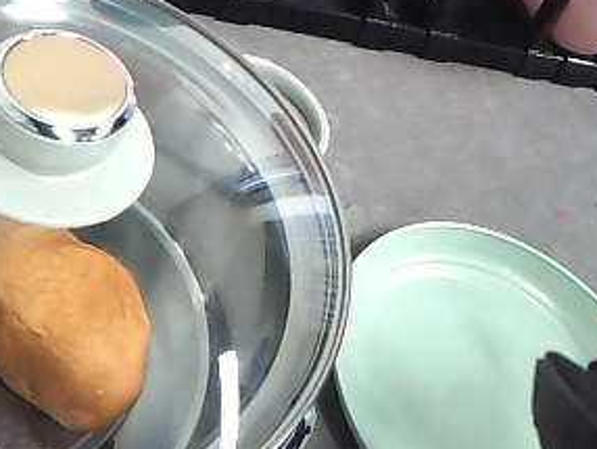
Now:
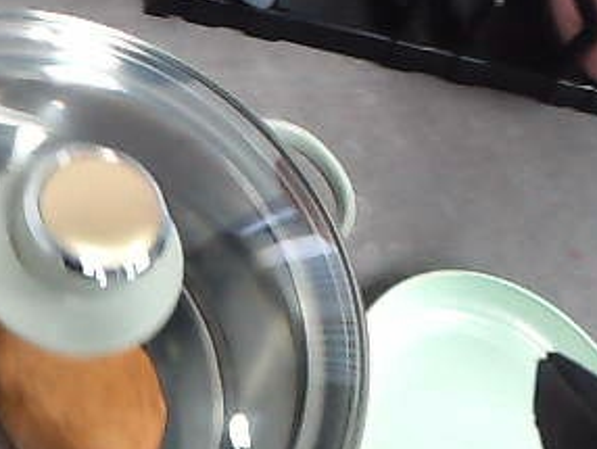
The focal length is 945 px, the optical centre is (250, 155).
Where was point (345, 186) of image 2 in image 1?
[318, 114]
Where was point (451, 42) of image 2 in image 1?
[420, 19]
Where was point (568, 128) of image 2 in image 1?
[544, 98]
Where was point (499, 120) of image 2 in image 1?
[475, 92]
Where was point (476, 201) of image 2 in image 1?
[458, 166]
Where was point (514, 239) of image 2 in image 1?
[498, 199]
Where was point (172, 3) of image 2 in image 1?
out of view
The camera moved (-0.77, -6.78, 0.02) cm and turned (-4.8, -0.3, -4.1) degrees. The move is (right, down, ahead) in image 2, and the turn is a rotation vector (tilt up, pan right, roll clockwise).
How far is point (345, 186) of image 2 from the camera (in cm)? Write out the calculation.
Match in image 1: (318, 114)
Lens distortion: small
With the camera's turn undone = (318, 114) rotated by (4.8, 0.3, 4.1) degrees = (329, 39)
Shift in y = 39 - 186 = -147 px
Pixels from centre = 39 - 155 = -116 px
Depth = (focal length * move down - pixels from centre * move ahead) / shift = (945 * (-6.78) - (-116) * 0.02) / (-147) = (-6407.1 - (-2.32)) / (-147) = -6404.78 / (-147) = 43.6 cm
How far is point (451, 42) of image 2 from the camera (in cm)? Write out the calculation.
Match in image 1: (420, 19)
Lens distortion: small
With the camera's turn undone = (420, 19) rotated by (4.8, 0.3, 4.1) degrees = (440, -50)
Shift in y = -50 - 42 = -92 px
Pixels from centre = -50 - 155 = -205 px
Depth = (focal length * move down - pixels from centre * move ahead) / shift = (945 * (-6.78) - (-205) * 0.02) / (-92) = (-6407.1 - (-4.1)) / (-92) = -6403 / (-92) = 69.6 cm
